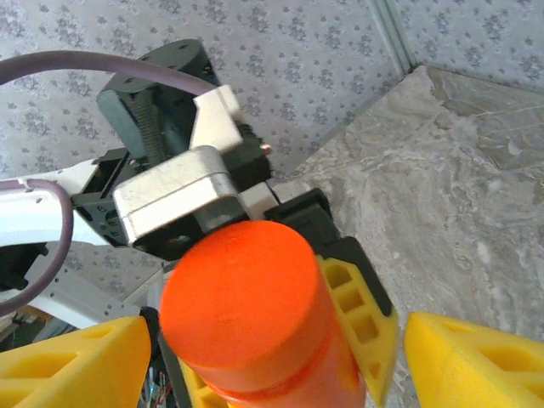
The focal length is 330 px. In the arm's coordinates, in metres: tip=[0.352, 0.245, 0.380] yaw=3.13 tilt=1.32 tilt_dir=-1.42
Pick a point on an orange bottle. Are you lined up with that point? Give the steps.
Orange bottle: pixel (248, 318)
Where the gripper would land if lowered straight down: (276, 330)
Error right in the picture ~ -0.002 m
Error up in the picture ~ -0.001 m
Picture right, in the arm's axes = (cos(yaw), sin(yaw)) = (cos(3.13), sin(3.13)) = (-1.000, 0.012)
Picture up, in the arm's axes = (-sin(yaw), cos(yaw)) = (-0.012, -1.000)
Move = error right * picture right + error up * picture up = -0.002 * (-1.000, 0.012) + (-0.001) * (-0.012, -1.000) = (0.002, 0.001) m
Goal = tip + move = (0.352, 0.245) + (0.002, 0.001) = (0.354, 0.246) m
Distance to move = sqrt(0.002**2 + 0.001**2) = 0.002 m
Lined up (within 0.02 m)? 0.002 < 0.02, so yes
